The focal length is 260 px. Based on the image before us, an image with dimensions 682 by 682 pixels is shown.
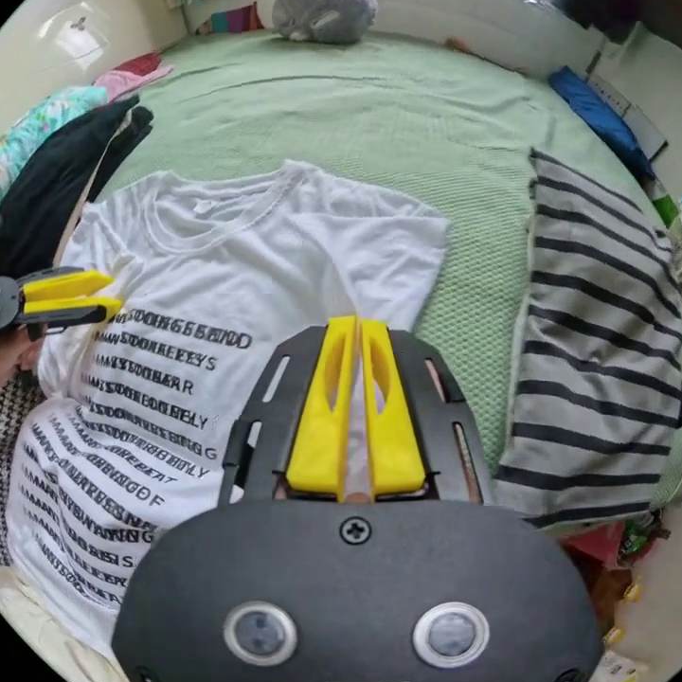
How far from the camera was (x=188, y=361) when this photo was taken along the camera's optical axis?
228 mm

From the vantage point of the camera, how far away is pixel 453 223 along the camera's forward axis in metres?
0.26

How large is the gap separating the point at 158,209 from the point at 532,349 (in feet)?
1.51

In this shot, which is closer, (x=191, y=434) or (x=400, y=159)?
(x=191, y=434)

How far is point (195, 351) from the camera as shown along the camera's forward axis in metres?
0.23

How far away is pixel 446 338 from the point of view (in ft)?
0.74

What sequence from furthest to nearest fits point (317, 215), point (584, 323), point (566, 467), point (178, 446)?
point (317, 215) > point (178, 446) > point (584, 323) > point (566, 467)

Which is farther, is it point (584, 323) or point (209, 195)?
point (209, 195)

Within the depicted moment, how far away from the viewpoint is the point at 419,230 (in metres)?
0.26

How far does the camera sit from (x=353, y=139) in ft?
1.05

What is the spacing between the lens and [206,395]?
8.66 inches

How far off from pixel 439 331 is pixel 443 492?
18.9 cm

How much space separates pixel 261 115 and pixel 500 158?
1.365 feet

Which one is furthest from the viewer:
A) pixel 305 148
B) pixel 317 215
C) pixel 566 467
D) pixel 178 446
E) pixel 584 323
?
pixel 305 148

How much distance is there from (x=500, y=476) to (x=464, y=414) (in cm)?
14.4

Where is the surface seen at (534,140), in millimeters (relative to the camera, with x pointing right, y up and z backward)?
(393, 413, -350)

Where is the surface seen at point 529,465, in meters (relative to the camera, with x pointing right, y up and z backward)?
(0.135, -0.093, -0.149)

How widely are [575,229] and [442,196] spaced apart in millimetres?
159

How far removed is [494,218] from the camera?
0.867 feet

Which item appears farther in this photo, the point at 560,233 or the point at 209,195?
the point at 209,195

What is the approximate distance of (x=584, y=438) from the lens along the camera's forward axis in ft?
0.47

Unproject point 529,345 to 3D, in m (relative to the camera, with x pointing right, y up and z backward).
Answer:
(0.159, -0.005, -0.187)

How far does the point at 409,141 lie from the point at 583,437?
1.396ft
